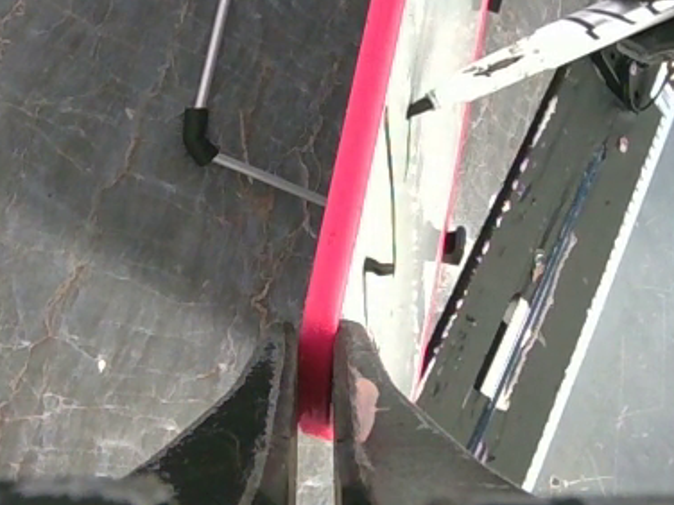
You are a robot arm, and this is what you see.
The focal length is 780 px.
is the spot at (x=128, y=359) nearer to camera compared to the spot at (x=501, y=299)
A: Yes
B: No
A: Yes
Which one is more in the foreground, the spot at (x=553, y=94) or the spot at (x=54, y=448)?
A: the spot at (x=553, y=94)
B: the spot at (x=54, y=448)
B: the spot at (x=54, y=448)
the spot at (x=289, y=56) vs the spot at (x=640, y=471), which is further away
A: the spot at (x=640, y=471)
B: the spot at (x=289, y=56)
A: the spot at (x=640, y=471)
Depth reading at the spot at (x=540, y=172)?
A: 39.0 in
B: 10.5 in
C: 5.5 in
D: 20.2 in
D: 20.2 in
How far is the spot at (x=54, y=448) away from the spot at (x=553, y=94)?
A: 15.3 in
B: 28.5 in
A: 15.3 in
